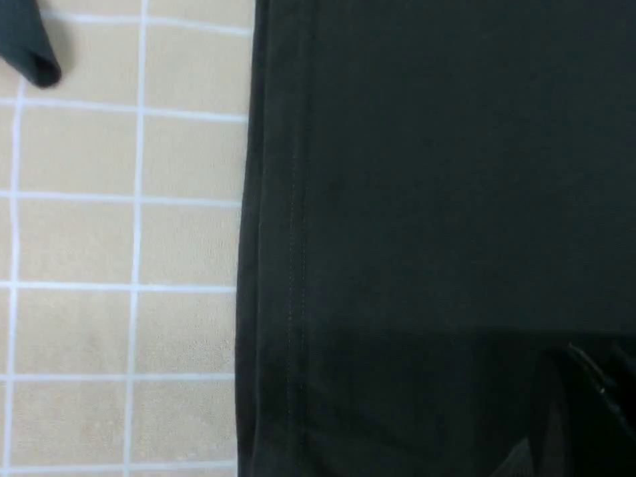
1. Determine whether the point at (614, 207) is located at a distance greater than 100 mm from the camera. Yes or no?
yes
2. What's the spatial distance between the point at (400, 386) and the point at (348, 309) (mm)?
Around 43 mm, point to point.
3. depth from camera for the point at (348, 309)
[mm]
It's 270 mm away.
